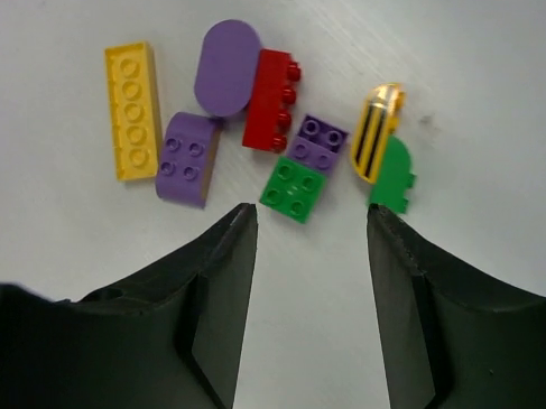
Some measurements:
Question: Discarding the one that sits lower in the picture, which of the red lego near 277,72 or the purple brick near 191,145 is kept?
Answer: the red lego

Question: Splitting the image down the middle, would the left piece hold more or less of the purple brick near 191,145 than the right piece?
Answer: more

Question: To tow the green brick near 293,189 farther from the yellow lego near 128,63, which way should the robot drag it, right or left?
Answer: right

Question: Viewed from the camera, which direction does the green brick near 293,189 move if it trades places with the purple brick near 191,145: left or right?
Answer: left

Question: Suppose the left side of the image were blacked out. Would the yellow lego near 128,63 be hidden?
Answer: yes

